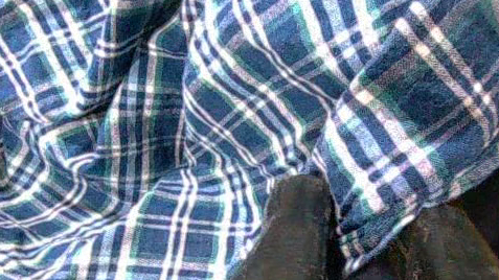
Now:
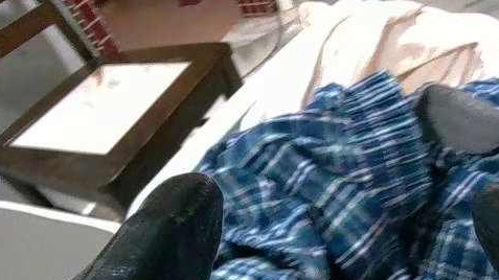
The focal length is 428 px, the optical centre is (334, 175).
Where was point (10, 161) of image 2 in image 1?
out of view
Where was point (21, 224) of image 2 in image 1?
out of view
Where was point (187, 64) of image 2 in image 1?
out of view
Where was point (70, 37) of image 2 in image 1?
out of view
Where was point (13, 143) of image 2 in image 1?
out of view
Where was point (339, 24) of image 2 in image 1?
out of view
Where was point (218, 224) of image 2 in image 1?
on the gripper
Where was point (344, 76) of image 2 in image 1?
out of view
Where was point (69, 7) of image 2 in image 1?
out of view
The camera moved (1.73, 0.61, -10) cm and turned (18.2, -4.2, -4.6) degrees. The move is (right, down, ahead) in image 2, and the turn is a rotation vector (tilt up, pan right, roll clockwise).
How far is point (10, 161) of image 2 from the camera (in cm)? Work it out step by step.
In image 1: out of view, so can't triangulate
Depth ≈ 81.5 cm
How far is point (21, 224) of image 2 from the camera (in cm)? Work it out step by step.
In image 1: out of view, so can't triangulate
Depth ≈ 68.4 cm
